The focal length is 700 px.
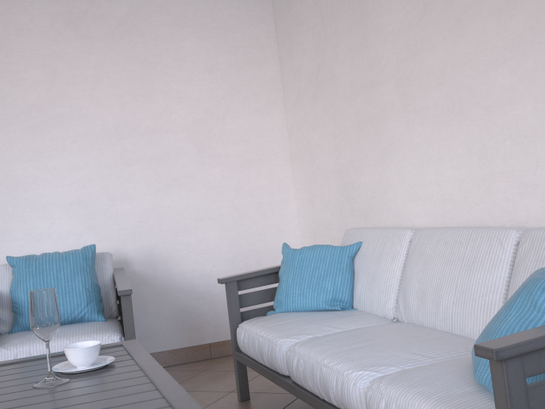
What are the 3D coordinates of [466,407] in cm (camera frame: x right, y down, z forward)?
(46, 48, 173)

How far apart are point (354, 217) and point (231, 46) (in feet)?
4.89

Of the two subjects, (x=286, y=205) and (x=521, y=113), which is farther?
(x=286, y=205)

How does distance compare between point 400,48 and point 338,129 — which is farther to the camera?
point 338,129

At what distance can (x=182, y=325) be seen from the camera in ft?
14.5

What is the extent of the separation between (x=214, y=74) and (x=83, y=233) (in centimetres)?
132

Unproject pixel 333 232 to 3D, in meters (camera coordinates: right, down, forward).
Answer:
(0.36, 0.16, 4.19)

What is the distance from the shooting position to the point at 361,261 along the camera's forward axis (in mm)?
3280

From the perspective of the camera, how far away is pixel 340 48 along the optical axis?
382 cm

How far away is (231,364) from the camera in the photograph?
4.27 meters

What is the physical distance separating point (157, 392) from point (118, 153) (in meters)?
2.64

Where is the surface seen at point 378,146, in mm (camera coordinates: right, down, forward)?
(531, -292, 3551)

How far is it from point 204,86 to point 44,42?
1031 mm

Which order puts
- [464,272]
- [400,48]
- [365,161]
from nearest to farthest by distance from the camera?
[464,272], [400,48], [365,161]

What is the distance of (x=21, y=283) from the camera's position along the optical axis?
12.2ft

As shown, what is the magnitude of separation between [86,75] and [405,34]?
206 cm

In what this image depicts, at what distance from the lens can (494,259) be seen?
7.92ft

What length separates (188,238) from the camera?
4451 millimetres

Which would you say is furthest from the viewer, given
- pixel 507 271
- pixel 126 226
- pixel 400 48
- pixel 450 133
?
pixel 126 226

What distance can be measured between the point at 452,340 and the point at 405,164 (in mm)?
1113

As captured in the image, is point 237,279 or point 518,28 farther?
point 237,279

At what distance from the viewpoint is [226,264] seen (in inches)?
178

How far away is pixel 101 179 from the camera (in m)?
4.28
